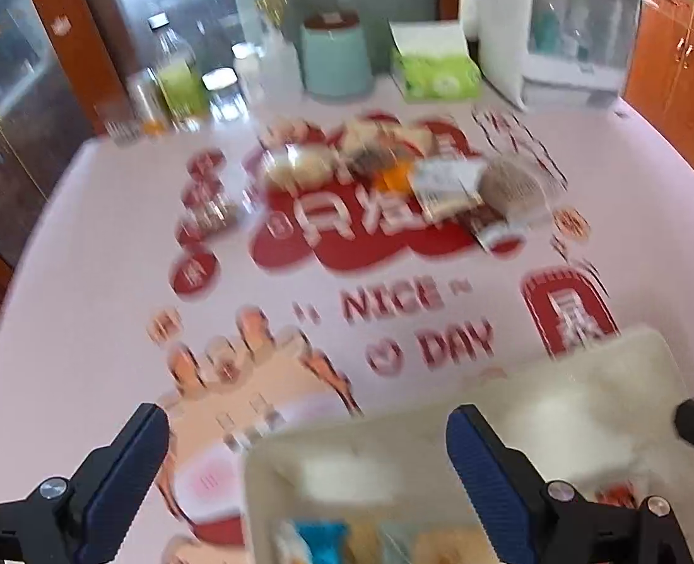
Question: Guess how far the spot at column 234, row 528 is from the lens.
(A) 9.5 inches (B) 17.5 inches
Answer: (A)

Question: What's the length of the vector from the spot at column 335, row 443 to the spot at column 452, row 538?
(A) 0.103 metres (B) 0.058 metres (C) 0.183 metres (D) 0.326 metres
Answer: (A)

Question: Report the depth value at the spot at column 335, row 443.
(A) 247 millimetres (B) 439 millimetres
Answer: (A)

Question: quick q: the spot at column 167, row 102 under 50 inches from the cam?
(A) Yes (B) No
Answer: (A)

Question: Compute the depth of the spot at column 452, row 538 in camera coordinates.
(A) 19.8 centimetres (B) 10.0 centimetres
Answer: (A)

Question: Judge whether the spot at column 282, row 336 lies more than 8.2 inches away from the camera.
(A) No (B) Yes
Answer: (B)

